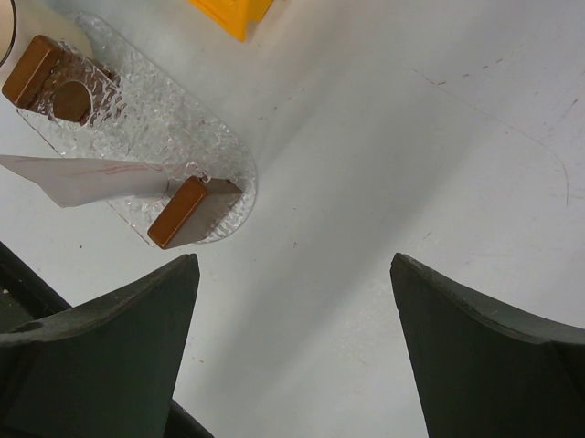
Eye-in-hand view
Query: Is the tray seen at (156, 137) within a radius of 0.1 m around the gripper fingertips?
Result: no
